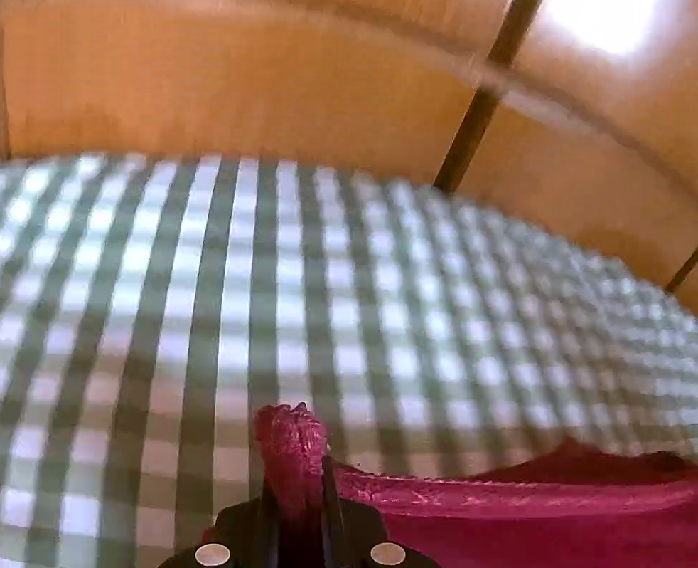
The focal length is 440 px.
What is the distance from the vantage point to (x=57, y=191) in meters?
0.24

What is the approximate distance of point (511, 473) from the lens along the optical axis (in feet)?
0.65

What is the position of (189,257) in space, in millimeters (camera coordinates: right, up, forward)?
(-89, 17, 235)

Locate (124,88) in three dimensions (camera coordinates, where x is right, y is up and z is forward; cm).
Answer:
(-16.5, 15.9, 28.3)

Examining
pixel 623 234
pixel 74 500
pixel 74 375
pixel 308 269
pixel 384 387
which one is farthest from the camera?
pixel 623 234

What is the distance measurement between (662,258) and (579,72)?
0.29 meters

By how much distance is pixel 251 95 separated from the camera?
309 mm

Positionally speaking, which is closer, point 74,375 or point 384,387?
point 74,375

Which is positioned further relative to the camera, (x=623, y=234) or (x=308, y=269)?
(x=623, y=234)

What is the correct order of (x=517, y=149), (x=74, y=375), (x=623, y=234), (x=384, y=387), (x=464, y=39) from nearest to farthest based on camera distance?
(x=74, y=375)
(x=384, y=387)
(x=464, y=39)
(x=517, y=149)
(x=623, y=234)

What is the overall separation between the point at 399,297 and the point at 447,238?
84 millimetres

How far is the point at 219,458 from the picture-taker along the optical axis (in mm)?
160

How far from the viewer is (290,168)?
0.33m

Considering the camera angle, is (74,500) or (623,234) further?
(623,234)

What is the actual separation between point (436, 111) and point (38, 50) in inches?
12.57

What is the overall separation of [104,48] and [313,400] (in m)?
0.29

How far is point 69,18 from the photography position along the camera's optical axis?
23.2 cm

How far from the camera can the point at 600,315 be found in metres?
0.34

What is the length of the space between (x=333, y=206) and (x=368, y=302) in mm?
87

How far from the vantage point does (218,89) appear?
0.30 m

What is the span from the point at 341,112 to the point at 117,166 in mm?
173

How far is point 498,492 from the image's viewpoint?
0.15 m

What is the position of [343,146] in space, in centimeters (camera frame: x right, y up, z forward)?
(-0.2, 11.3, 34.9)
